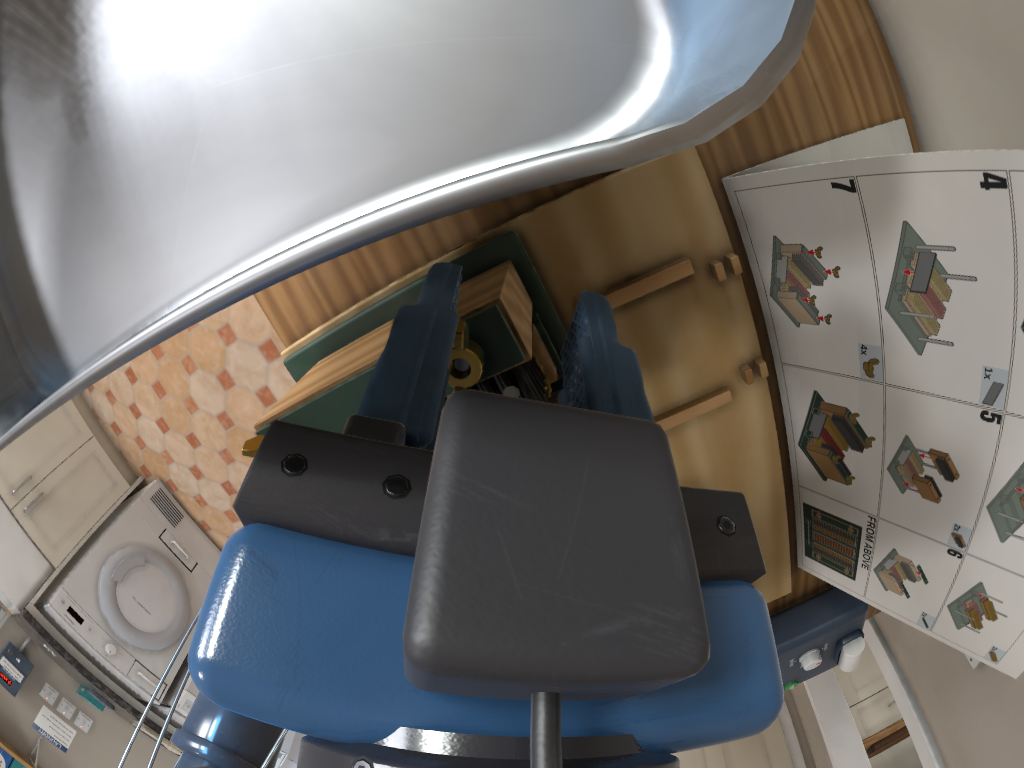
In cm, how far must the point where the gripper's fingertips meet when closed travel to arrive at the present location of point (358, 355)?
10.4

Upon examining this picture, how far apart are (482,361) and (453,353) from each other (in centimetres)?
1.2

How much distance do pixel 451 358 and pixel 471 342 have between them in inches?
0.44

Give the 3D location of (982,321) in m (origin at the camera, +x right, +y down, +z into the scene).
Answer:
(0.243, -0.032, 0.132)

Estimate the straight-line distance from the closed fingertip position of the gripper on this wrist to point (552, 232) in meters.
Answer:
0.122

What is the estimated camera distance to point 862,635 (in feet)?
1.212

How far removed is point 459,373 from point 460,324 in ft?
0.085

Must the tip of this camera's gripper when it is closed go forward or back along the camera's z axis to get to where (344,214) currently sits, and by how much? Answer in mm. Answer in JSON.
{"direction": "back", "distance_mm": 74}

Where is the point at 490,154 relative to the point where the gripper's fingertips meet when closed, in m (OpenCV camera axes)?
(-0.005, -0.018, -0.079)

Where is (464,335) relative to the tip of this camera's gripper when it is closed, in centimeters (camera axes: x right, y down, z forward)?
(-1.8, 1.0, -0.3)

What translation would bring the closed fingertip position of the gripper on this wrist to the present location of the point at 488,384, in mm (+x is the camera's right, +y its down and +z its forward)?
(-12, 27, 42)

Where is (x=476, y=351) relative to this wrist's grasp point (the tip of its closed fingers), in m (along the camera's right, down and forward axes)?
(-0.014, 0.014, 0.011)

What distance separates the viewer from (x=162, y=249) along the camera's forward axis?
0.086 meters

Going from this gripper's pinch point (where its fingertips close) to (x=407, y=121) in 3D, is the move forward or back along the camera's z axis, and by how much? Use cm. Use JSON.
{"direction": "back", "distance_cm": 8.2}

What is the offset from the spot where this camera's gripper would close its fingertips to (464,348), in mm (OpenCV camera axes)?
(-18, 14, 3)

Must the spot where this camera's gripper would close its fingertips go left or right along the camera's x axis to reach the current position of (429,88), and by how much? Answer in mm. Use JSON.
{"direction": "left", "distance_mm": 17}

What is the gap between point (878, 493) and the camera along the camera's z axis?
0.834 ft

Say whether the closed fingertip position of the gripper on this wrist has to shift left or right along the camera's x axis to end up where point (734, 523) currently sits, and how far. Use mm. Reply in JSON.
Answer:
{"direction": "right", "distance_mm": 42}

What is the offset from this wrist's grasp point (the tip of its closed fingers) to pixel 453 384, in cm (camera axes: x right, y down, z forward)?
(-2.4, 2.7, 1.3)

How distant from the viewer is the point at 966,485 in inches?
6.84
